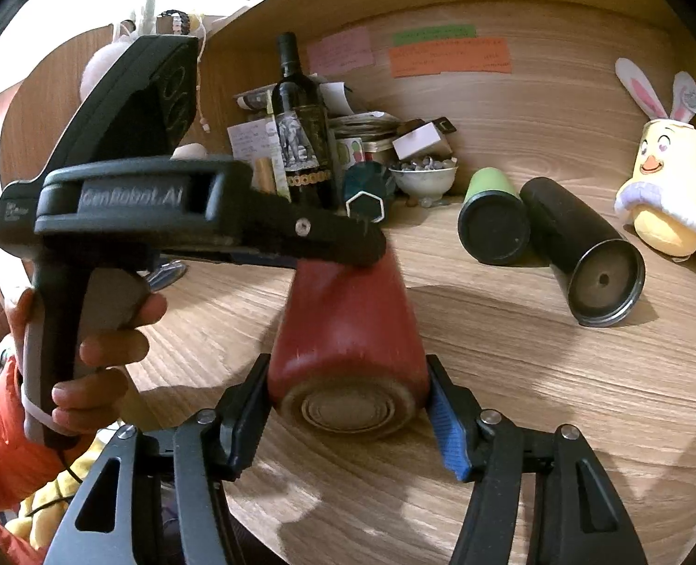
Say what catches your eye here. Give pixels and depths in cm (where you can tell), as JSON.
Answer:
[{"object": "green cup", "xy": [493, 213], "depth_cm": 20.7}, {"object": "table", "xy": [537, 423]}, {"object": "red cup", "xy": [347, 325], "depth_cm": 9.3}]

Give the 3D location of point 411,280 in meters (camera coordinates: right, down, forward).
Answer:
(0.051, -0.002, 0.228)

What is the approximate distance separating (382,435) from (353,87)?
0.565m

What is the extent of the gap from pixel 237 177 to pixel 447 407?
0.090 meters

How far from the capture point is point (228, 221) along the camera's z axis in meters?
0.064

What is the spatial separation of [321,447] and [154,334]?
0.186 metres

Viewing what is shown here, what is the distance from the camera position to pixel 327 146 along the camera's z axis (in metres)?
0.387

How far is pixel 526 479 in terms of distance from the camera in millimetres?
78

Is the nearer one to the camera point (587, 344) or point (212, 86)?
point (587, 344)

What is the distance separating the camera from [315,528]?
0.077 meters

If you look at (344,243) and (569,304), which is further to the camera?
(569,304)

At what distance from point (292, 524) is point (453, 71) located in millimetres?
548

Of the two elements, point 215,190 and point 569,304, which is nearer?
point 215,190

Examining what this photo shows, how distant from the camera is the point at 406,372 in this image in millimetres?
87

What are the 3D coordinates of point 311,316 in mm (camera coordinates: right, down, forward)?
(-13, 12, 101)

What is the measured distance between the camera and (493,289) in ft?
0.647

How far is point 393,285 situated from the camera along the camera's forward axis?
0.115 m

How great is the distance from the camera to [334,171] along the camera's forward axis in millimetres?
420
